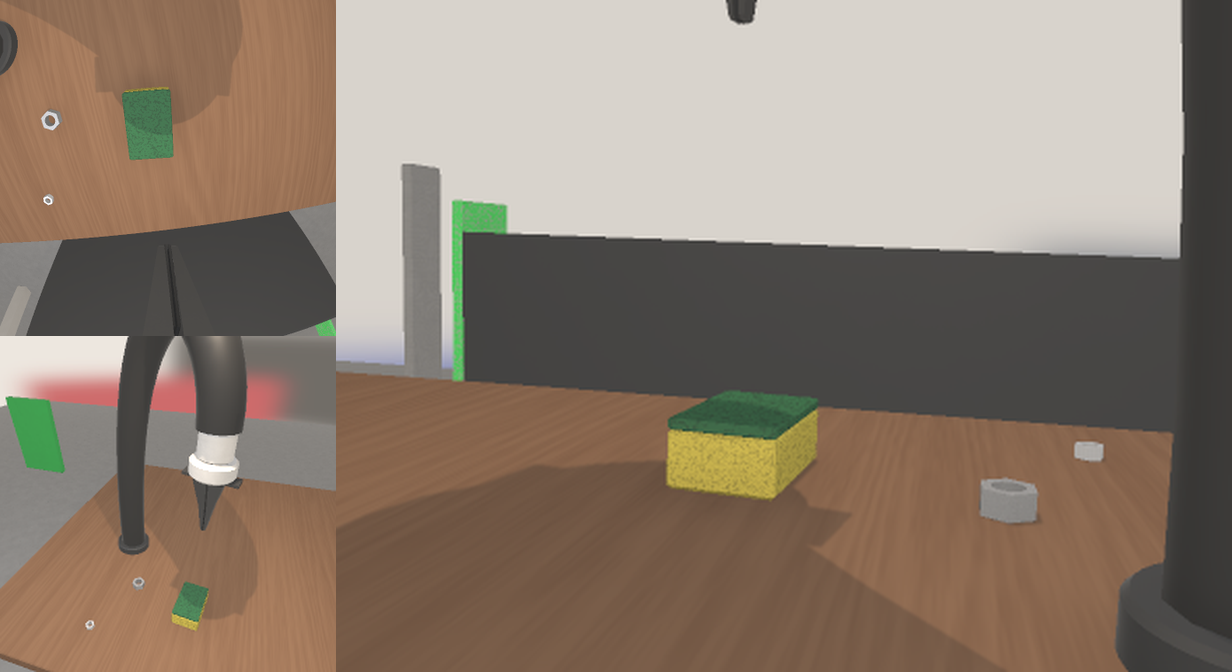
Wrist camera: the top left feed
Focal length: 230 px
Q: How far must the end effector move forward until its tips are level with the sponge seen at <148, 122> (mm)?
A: I'd say 204 mm.
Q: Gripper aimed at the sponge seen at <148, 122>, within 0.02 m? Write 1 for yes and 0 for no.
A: 1
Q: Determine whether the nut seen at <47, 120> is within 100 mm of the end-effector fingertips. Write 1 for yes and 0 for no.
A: 0
